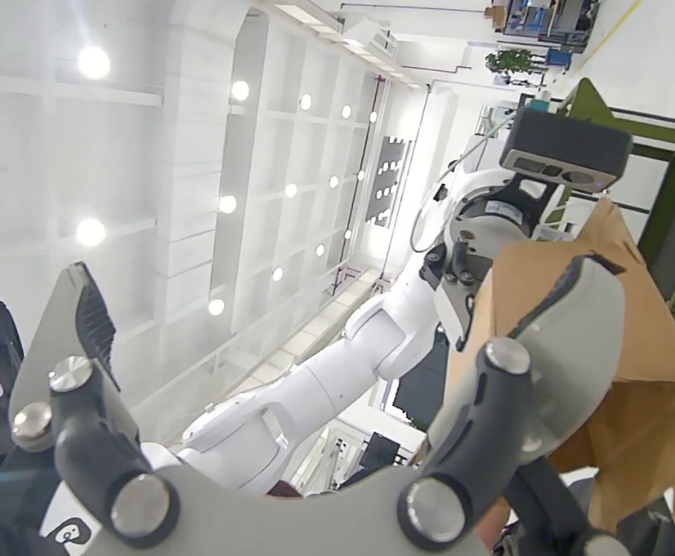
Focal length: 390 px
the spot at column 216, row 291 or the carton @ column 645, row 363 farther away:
the spot at column 216, row 291
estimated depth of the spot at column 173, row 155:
14.0 ft
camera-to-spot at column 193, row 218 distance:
15.5 ft
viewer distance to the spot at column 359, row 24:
16.4 ft
